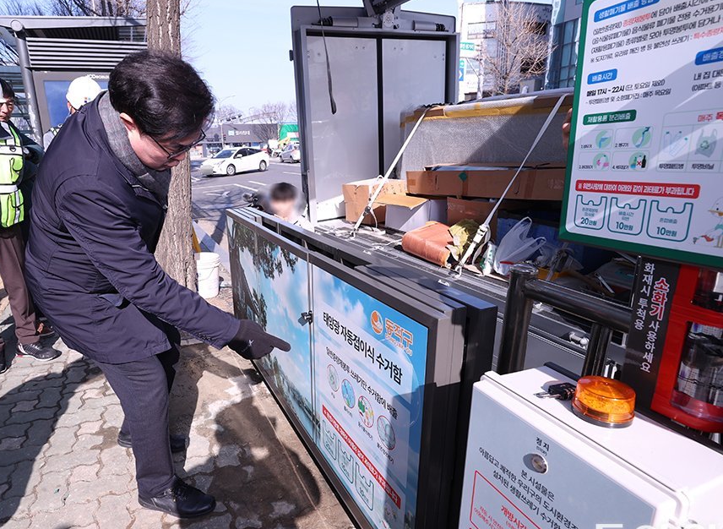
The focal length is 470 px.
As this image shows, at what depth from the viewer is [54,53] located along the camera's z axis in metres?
6.02

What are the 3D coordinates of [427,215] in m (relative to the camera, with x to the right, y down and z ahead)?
(0.56, -0.42, 3.95)

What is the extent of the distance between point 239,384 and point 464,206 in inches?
85.7

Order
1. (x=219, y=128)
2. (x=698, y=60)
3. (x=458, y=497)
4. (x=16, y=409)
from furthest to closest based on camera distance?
(x=219, y=128)
(x=16, y=409)
(x=458, y=497)
(x=698, y=60)

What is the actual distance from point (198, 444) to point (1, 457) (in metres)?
1.11

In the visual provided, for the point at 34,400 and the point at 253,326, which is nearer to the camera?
the point at 253,326

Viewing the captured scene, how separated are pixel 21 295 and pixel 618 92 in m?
4.42

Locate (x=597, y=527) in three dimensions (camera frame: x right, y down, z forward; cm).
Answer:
(46, 51, 89)

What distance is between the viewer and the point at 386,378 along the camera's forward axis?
5.30ft

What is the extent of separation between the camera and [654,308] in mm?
993

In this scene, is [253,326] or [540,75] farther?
[540,75]

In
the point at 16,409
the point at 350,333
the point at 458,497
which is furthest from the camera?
the point at 16,409

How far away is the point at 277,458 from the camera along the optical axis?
2647 mm

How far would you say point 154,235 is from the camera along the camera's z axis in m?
2.21

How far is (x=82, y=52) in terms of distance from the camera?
613cm

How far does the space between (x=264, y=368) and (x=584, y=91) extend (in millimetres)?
2738

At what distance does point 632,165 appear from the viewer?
947 millimetres

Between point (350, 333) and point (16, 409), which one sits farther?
point (16, 409)

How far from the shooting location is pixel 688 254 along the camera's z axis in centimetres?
87

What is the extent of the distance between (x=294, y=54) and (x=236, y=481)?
3.55 meters

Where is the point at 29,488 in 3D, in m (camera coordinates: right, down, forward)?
(-1.74, 1.17, 2.43)

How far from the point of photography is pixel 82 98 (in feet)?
12.2

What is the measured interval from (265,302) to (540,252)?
5.79 feet
